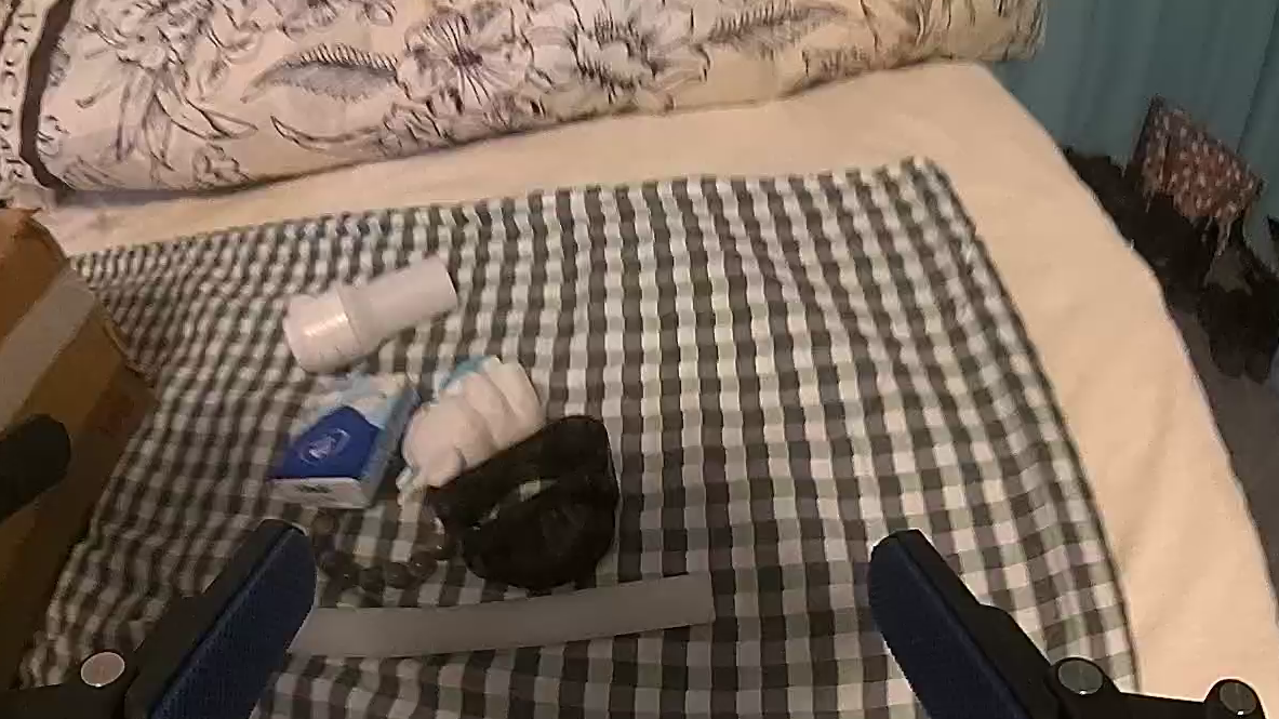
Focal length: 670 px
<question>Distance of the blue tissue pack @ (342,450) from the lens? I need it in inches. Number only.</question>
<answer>11.3</answer>
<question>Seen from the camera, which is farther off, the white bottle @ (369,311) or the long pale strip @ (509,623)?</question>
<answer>white bottle</answer>
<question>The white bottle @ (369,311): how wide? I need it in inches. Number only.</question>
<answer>1.5</answer>
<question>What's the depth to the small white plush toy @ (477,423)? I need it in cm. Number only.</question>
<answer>27.7</answer>
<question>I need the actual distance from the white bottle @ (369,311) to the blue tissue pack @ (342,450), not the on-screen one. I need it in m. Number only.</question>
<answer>0.094</answer>
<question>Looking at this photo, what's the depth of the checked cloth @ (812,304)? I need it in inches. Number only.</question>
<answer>13.2</answer>
